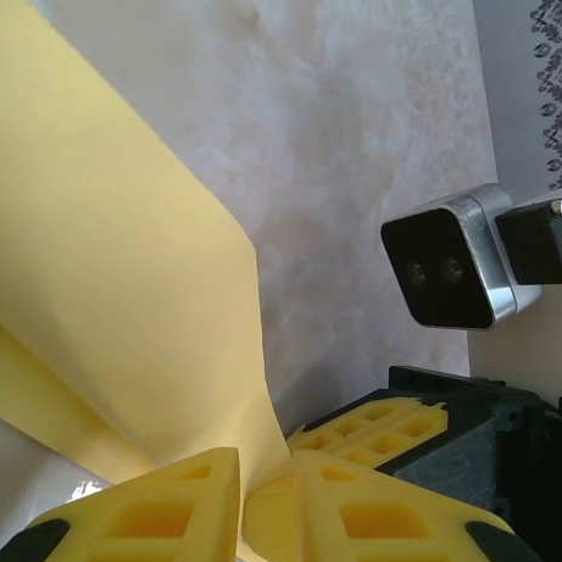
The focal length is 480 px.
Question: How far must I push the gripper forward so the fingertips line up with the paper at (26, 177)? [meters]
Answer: approx. 0.028 m

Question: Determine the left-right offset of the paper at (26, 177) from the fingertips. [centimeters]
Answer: left: 4.9 cm

